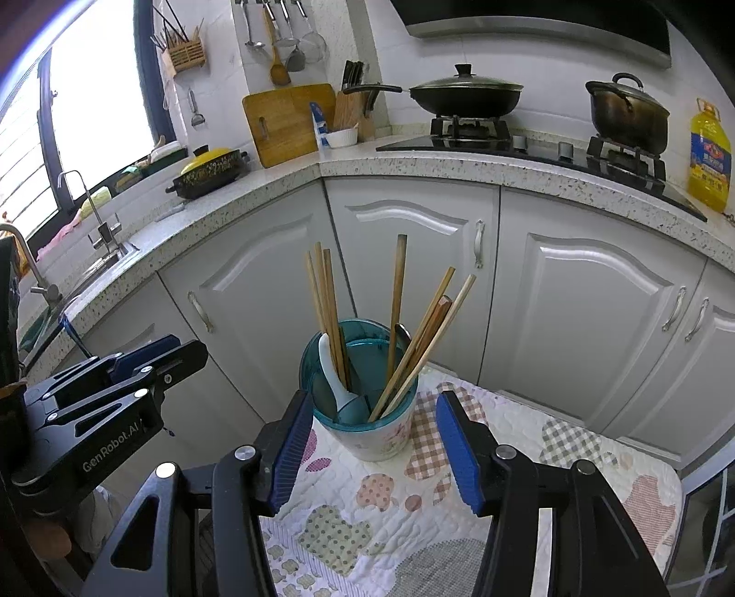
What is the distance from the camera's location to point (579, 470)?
0.063 m

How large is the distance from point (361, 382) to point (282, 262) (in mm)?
459

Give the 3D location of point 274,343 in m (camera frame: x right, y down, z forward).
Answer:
(-0.260, 0.048, 0.735)

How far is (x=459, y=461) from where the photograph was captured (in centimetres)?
9.0

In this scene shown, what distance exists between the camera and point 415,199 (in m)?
0.559

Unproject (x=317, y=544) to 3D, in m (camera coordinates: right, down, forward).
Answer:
(-0.062, 0.254, 0.253)

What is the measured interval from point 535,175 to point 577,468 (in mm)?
457

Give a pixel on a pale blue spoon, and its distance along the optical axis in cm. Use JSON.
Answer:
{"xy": [333, 376], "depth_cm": 29.3}

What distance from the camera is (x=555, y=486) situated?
0.206 ft

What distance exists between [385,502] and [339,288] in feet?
2.252

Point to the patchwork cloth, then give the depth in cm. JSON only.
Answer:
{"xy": [568, 442], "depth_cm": 28.4}

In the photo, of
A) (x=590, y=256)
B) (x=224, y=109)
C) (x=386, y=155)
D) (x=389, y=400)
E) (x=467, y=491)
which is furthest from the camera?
(x=224, y=109)

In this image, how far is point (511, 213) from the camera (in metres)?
0.449

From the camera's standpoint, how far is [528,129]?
0.676 metres

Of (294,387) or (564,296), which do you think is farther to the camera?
(294,387)

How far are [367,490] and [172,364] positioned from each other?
0.883ft

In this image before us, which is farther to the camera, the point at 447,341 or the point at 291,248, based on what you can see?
the point at 447,341

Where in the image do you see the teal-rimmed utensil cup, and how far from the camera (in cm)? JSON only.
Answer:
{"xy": [363, 404], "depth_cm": 30.1}

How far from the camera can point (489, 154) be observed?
1.470 ft

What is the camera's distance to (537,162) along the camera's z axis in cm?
38.3
